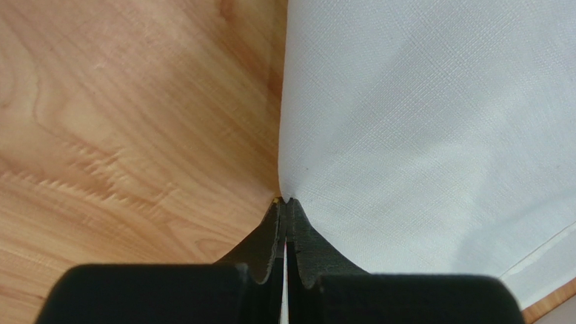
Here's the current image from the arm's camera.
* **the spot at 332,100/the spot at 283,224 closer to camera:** spot at 283,224
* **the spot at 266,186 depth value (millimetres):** 157
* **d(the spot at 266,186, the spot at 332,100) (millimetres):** 52
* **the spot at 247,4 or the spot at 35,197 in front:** spot at 247,4
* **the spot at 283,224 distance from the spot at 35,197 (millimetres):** 112
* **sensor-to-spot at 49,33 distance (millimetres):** 108
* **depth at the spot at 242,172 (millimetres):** 150
